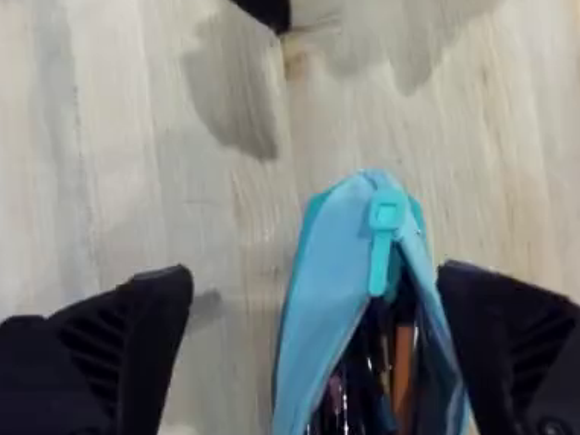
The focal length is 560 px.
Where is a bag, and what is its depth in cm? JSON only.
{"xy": [363, 248], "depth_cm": 29.3}
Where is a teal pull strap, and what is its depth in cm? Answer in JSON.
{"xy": [387, 209], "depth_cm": 28.4}
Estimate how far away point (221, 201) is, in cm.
37.1
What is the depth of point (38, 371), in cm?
12.3
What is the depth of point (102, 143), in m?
0.362
